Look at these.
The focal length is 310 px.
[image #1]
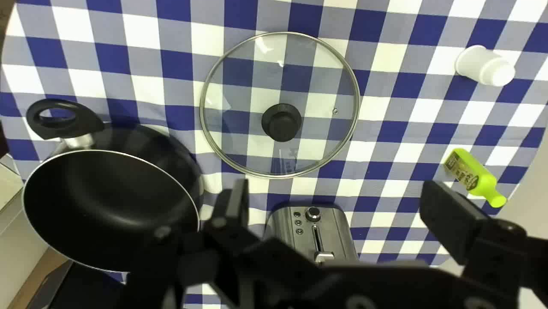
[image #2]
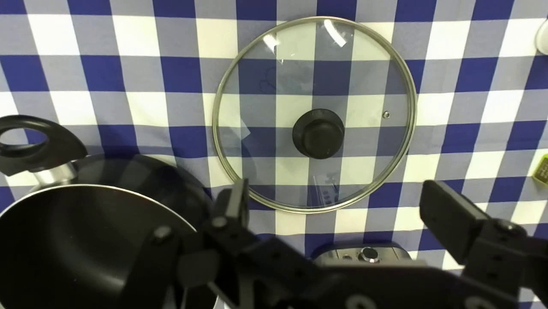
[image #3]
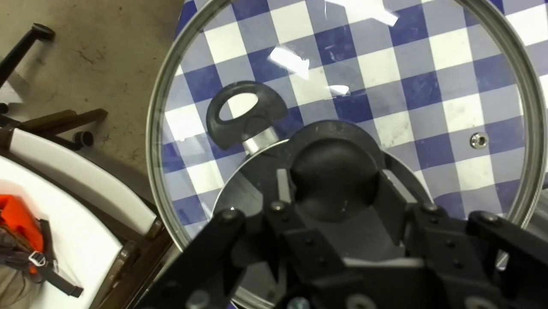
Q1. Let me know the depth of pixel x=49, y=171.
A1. 0.775 m.

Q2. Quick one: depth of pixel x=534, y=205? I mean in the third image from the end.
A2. 0.653 m.

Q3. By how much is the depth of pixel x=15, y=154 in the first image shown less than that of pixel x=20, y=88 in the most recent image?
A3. 0.674 m.

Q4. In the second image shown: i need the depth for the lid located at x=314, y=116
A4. 0.346 m.

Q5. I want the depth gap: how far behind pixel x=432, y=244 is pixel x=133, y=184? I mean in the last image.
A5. 1.123 m.

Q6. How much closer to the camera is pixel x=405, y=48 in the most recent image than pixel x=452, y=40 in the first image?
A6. 0.065 m.

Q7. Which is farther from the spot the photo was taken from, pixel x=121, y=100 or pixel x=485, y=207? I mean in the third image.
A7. Pixel x=121, y=100.

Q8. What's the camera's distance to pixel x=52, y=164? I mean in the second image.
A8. 0.280 m.

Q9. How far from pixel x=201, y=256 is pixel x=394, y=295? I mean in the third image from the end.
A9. 0.065 m.

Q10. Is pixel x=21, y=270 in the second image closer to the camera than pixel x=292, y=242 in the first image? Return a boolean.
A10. True

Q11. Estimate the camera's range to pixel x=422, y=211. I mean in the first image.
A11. 0.160 m.

